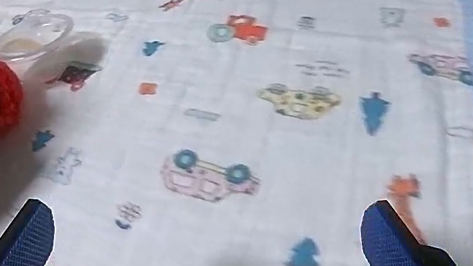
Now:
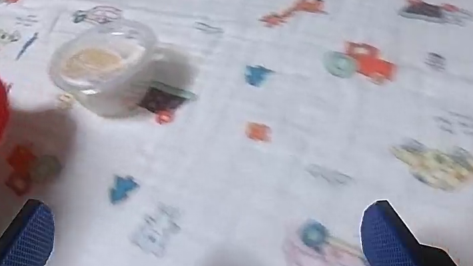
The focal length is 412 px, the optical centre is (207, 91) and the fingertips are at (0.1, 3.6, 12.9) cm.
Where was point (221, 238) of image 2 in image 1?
[112, 167]
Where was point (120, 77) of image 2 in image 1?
[41, 58]
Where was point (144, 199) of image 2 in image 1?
[57, 145]
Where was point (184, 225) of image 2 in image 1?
[85, 160]
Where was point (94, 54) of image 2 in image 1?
[21, 42]
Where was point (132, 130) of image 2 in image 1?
[51, 96]
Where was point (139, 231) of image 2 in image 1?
[52, 168]
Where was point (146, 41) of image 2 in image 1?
[64, 30]
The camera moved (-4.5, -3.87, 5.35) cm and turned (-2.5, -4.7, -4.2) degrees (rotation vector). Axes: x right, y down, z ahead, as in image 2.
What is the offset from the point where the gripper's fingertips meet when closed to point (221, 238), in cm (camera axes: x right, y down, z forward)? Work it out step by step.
Same point in image 1: (112, 167)
Lens distortion: small
Corrected for the turn = (112, 167) rotated by (2.5, 4.7, 4.2) degrees = (143, 142)
Disparity in y = 142 − 238 = -96 px
Pixels from centre = 142 − 91 = 51 px
Depth = (focal length × move down − pixels from centre × move ahead) / disparity = (412 × (-3.87) − 51 × 5.35) / (-96) = (-1594.44 − 272.85) / (-96) = -1867.29 / (-96) = 19.5 cm
Right of the camera ≈ 0.7 cm
Down from the camera ≈ 7.2 cm
Offset = (right, down, depth) − fingertips = (0.7, 7.2, 19.5) − (0.1, 3.6, 12.9) = (0.6, 3.6, 6.6) cm
Would the fingertips close on that exact spot? no
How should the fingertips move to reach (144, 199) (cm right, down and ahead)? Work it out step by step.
Same point in image 1: (57, 145)
Lens distortion: small
Corrected for the turn = (57, 145) rotated by (2.5, 4.7, 4.2) degrees = (92, 116)
Disparity in y = 116 − 199 = -83 px
Pixels from centre = 116 − 91 = 25 px
Depth = (focal length × move down − pixels from centre × move ahead) / disparity = (412 × (-3.87) − 25 × 5.35) / (-83) = (-1594.44 − 133.75) / (-83) = -1728.19 / (-83) = 20.8 cm
Right of the camera ≈ -3.2 cm
Down from the camera ≈ 5.6 cm
Offset = (right, down, depth) − fingertips = (-3.2, 5.6, 20.8) − (0.1, 3.6, 12.9) = (-3.3, 2.0, 7.9) cm
Would the fingertips close on that exact spot? no
